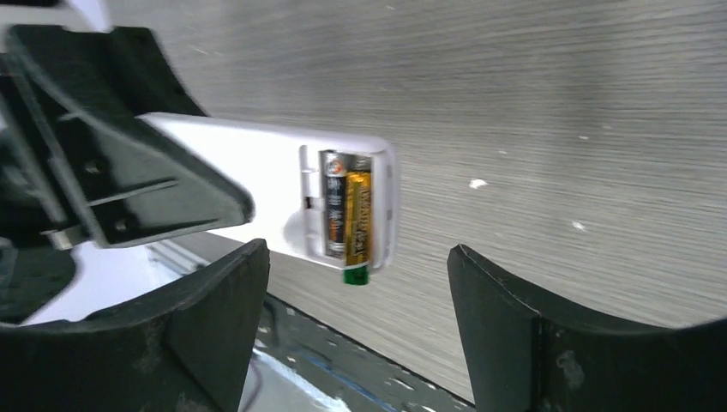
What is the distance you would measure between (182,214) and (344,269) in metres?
0.080

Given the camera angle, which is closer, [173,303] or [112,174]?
[173,303]

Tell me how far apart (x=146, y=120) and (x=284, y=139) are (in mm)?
76

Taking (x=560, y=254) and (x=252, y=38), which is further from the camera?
(x=252, y=38)

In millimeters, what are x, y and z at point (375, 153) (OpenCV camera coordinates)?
(3, -18, 123)

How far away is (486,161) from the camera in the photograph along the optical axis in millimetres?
238

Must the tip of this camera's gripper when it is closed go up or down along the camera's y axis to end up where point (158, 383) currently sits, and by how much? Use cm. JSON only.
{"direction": "down", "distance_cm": 1.7}

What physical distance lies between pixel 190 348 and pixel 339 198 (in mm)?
70

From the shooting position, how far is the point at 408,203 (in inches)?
11.37

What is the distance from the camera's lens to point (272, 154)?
0.141 metres

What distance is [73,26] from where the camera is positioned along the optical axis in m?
0.181

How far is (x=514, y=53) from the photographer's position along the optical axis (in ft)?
0.680

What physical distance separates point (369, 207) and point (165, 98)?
0.423ft

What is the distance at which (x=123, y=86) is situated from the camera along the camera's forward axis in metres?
0.185

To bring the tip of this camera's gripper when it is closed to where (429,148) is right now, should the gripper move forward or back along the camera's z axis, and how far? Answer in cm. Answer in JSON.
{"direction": "forward", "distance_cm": 11.2}

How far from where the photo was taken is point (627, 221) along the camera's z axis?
0.197 meters

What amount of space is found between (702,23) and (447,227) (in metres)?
0.171

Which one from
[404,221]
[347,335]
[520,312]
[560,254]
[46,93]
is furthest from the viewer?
[347,335]

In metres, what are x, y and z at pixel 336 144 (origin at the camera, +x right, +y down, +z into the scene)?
(-0.010, -0.021, 0.127)

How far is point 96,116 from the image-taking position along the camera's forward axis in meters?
0.153

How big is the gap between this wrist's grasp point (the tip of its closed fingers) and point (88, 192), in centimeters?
12.6

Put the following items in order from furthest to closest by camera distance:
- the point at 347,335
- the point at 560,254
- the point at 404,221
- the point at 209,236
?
the point at 209,236, the point at 347,335, the point at 404,221, the point at 560,254

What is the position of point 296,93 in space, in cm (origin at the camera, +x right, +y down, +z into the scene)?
(-6.2, -10.2, 33.2)

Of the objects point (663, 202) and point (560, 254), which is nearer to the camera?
point (663, 202)

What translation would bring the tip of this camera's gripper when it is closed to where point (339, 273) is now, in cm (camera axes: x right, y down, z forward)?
(-2.3, 4.9, 22.1)

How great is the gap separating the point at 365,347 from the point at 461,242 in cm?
18.0

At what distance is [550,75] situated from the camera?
0.200 meters
